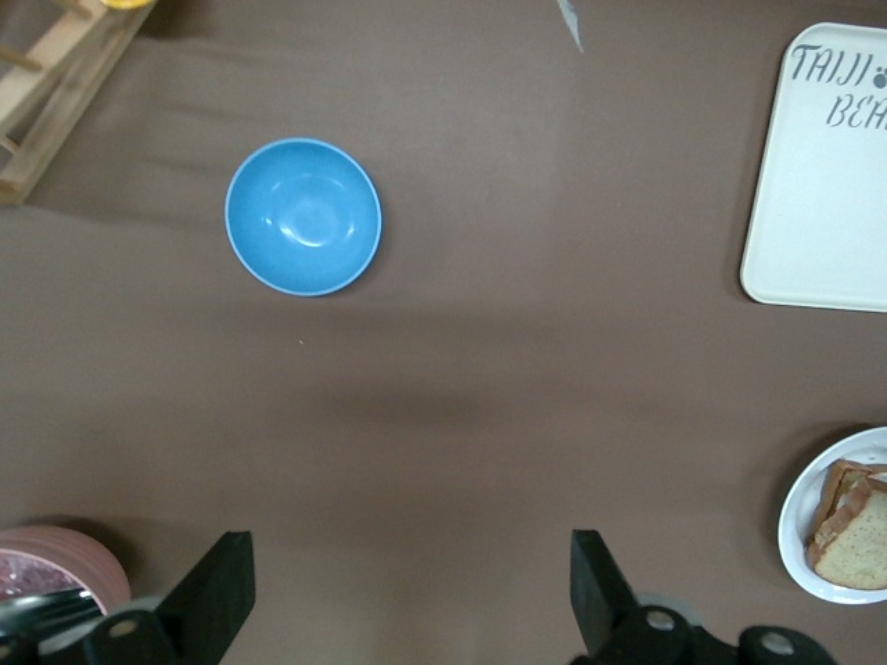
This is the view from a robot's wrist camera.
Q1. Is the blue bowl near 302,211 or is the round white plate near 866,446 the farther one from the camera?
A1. round white plate

